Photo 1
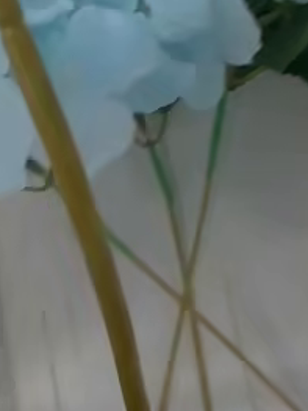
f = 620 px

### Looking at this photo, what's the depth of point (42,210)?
36.8 centimetres

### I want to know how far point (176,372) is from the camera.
33.4 centimetres

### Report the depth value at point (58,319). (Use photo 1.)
35.8 centimetres

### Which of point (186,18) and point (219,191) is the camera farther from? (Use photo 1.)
point (219,191)

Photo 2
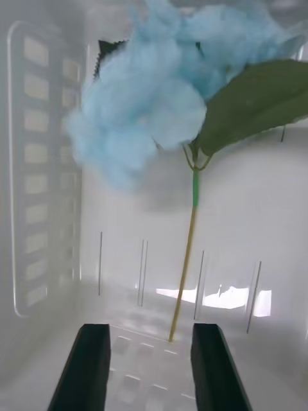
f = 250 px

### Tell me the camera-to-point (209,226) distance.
23.5 centimetres

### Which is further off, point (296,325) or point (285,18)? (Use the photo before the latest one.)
point (296,325)

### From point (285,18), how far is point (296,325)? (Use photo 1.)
15.5 centimetres

